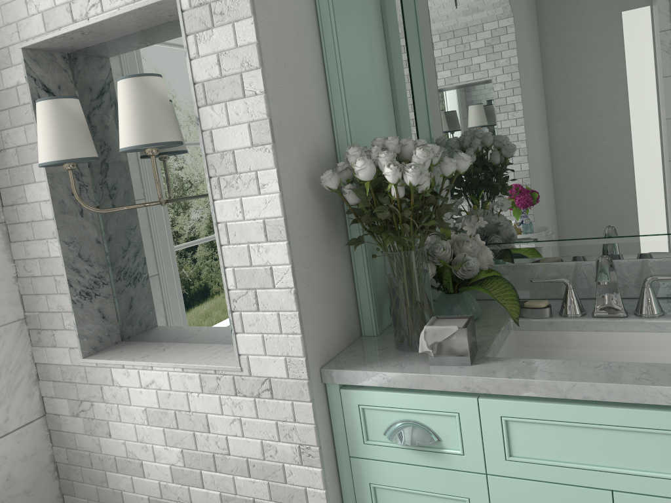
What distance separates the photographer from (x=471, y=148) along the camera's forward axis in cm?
211

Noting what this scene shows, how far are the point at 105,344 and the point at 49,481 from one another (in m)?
0.59

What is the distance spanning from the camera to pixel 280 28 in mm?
1642

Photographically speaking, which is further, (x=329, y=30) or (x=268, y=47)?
(x=329, y=30)

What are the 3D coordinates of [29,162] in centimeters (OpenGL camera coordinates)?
(-107, 22, -203)

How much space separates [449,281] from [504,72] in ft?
2.48

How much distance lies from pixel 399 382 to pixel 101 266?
1228 mm

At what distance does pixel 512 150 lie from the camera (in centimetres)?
205

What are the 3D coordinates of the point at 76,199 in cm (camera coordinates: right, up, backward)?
(-93, 10, -209)

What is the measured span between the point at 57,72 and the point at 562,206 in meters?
1.83

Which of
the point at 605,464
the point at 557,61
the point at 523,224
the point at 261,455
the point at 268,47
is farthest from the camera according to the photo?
the point at 523,224

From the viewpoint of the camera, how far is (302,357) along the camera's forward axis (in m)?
1.64

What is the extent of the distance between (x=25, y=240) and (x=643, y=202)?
214 cm

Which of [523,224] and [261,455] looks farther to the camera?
[523,224]

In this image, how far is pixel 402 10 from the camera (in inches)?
84.5

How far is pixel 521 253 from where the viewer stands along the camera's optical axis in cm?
208

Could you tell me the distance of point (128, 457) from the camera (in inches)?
80.9

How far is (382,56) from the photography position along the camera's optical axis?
2147 mm

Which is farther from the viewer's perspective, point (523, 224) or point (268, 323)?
point (523, 224)

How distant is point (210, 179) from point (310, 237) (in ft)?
1.10

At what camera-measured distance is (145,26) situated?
1892 mm

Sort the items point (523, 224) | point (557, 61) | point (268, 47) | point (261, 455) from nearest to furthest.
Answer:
1. point (268, 47)
2. point (261, 455)
3. point (557, 61)
4. point (523, 224)

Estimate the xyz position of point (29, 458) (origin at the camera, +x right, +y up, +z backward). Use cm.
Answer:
(-114, -86, -216)
